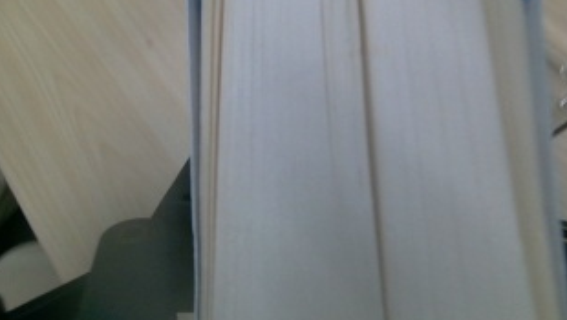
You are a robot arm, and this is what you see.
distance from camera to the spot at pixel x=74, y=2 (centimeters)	36.6
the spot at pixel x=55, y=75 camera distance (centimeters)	33.8
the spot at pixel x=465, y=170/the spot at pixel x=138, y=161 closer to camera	spot at pixel x=465, y=170
